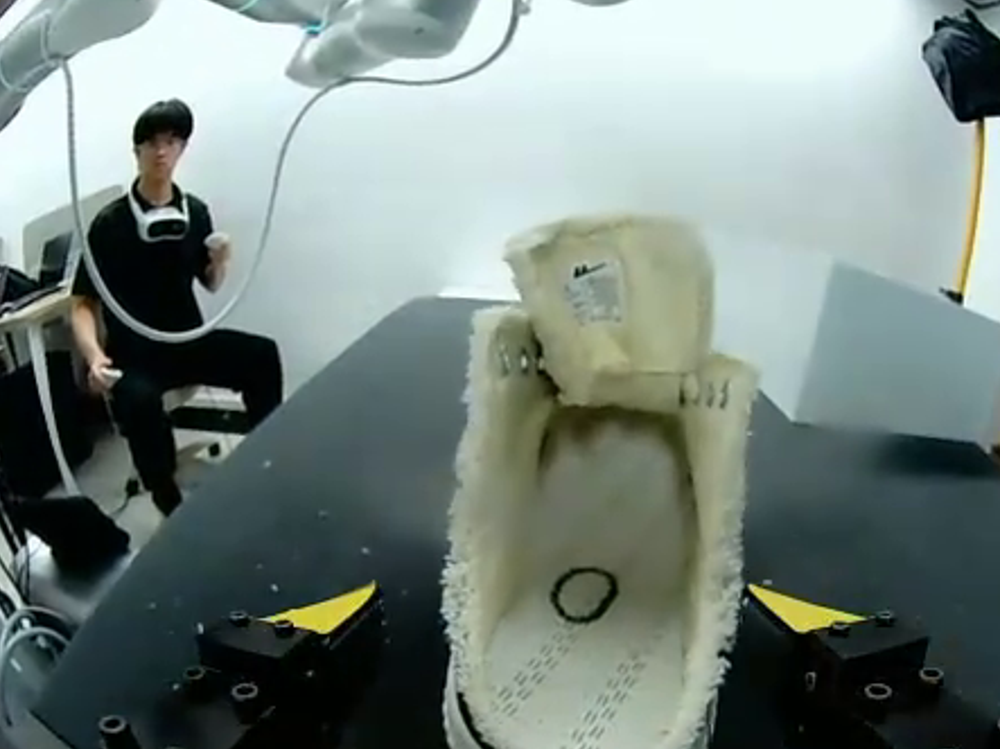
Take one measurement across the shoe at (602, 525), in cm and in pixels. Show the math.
Real size ≈ 8.0 cm
Edge pixels: (449, 517), (742, 534)
Size in pixels = √((742 - 449)² + (534 - 517)²) = 293 px
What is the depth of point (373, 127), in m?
1.154
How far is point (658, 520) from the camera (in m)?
0.218
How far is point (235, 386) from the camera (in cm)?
115.2
